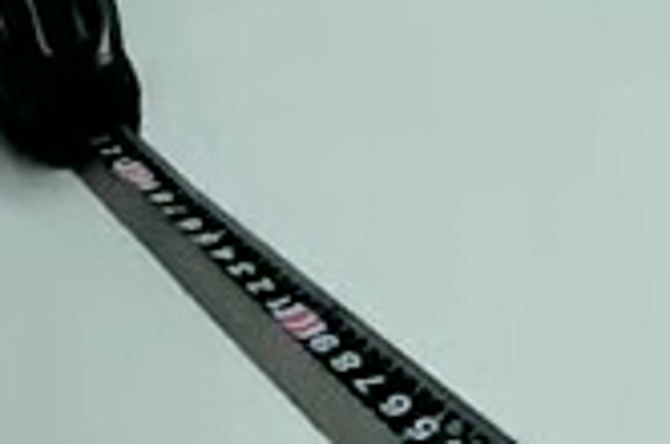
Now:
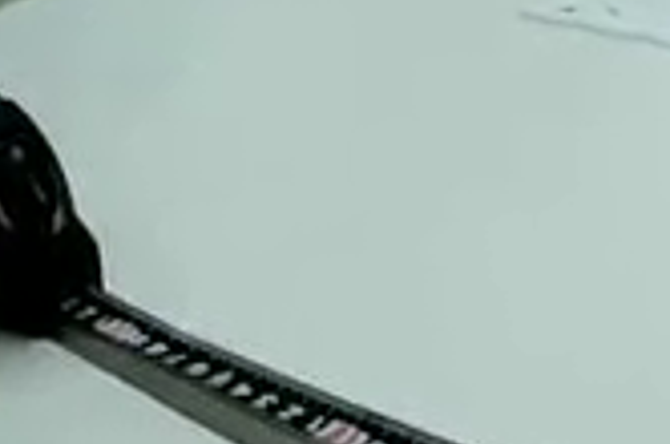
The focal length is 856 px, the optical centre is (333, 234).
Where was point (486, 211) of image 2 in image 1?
[553, 134]
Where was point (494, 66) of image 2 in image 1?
out of view
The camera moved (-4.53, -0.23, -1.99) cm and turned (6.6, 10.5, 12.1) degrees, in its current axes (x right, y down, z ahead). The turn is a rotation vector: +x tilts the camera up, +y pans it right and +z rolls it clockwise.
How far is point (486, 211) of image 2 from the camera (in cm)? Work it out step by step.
Same point in image 1: (553, 134)
Lens distortion: too large to triangulate
Depth ≈ 35.7 cm
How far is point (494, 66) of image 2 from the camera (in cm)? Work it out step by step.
Same point in image 1: out of view, so can't triangulate
Depth ≈ 48.4 cm
